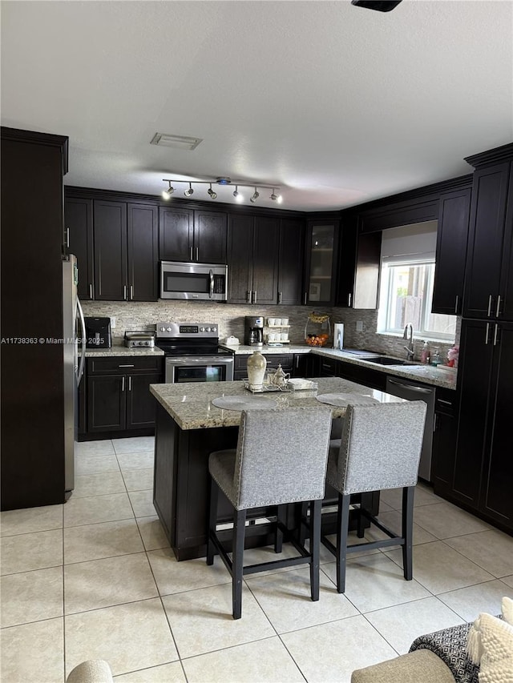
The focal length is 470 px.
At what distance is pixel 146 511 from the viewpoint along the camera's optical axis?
3.30m

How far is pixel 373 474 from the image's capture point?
245cm

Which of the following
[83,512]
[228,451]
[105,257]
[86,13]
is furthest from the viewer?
[105,257]

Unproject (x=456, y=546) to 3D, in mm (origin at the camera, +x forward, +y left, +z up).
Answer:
(2979, -1255, -1287)

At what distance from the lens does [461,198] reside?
3771 millimetres

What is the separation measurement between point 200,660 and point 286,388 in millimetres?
1546

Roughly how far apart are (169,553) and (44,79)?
8.50 ft

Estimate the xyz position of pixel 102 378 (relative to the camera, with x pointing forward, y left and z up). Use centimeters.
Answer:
(467, 152, -36)

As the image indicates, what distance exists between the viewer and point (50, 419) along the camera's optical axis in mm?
3271

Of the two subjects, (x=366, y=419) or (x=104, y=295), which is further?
(x=104, y=295)

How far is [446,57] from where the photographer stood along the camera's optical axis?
1952mm

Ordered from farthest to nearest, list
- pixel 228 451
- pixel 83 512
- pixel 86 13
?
pixel 83 512 > pixel 228 451 > pixel 86 13

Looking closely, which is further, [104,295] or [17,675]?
[104,295]

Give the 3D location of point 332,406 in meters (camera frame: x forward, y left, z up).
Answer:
(2.69, -0.43, -0.37)

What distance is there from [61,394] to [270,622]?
78.7 inches

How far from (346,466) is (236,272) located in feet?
11.6

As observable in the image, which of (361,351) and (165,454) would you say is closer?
(165,454)

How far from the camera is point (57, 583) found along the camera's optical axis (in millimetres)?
2453

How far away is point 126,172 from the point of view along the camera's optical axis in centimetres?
404

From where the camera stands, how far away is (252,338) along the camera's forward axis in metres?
5.76

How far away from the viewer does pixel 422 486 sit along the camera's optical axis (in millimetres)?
3965

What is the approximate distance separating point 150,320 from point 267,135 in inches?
119

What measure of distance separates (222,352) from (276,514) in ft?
8.90
